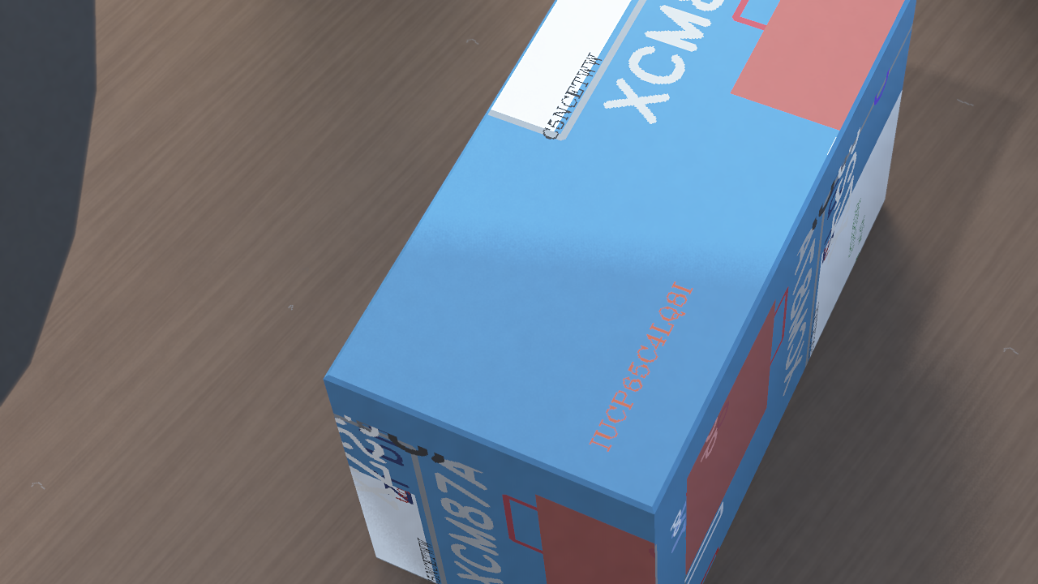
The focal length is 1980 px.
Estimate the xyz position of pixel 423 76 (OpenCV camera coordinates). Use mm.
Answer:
(-23, -53, 486)

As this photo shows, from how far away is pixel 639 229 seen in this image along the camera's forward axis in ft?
1.20

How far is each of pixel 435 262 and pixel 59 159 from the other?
175 mm

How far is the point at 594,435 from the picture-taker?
343mm

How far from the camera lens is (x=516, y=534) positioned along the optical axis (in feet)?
1.22

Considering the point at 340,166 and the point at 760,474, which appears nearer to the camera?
the point at 760,474

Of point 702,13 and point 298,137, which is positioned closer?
point 702,13

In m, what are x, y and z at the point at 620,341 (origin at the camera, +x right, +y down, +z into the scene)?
(0.018, 0.009, 0.352)

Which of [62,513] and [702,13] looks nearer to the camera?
[702,13]

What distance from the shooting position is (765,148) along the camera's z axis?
0.37 m

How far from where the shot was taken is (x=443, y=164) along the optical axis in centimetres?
47.2

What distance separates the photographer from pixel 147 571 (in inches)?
16.53

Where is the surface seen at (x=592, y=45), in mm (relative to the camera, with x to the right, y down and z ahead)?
(14, -48, 389)

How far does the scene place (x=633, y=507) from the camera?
336 millimetres

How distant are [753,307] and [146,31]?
0.691 ft

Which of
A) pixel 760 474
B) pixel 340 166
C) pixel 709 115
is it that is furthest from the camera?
pixel 340 166

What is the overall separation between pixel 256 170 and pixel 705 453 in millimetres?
162

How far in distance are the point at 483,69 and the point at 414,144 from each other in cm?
2.8

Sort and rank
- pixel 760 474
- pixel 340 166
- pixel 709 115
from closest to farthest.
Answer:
pixel 709 115, pixel 760 474, pixel 340 166

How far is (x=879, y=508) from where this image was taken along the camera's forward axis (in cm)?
41.6

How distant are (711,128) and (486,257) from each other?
51 millimetres

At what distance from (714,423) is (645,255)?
0.03 meters

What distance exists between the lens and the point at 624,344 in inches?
13.86
